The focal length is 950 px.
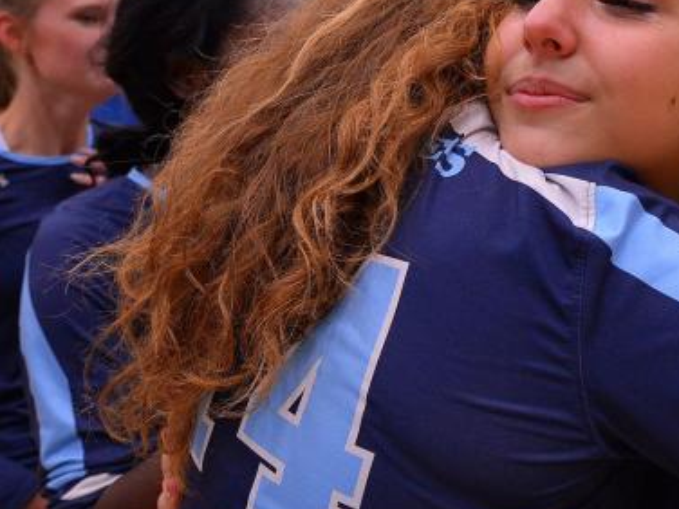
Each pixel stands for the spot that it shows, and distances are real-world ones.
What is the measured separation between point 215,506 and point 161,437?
15cm

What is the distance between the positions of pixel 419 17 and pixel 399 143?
0.20m

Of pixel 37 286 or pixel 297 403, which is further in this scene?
pixel 37 286

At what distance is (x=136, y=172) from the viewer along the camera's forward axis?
5.16ft

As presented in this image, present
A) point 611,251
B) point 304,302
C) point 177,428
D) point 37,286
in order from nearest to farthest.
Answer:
point 611,251
point 304,302
point 177,428
point 37,286

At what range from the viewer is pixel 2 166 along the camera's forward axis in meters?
2.08

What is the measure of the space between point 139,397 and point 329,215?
0.37m

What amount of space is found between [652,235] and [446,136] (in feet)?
0.85

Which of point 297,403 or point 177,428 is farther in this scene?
point 177,428

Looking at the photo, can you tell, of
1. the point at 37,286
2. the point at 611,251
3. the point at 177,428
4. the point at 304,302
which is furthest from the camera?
the point at 37,286

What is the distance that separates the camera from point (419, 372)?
2.57 ft

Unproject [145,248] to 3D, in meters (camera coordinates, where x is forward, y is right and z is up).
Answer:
(1.09, -0.20, 0.01)

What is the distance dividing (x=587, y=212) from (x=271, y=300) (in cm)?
30

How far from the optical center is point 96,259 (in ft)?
4.65

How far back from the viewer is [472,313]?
0.76 metres

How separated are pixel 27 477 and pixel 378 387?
49.3 inches

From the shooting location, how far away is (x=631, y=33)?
0.92 m

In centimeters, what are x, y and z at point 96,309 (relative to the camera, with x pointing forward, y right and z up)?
(146, -34, -8)

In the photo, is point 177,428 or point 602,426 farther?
point 177,428

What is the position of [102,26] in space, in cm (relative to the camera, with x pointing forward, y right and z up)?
(213, -49, 49)

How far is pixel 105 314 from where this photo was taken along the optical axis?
1.45m

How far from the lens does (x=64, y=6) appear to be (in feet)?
6.88

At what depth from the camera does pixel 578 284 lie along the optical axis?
735 mm
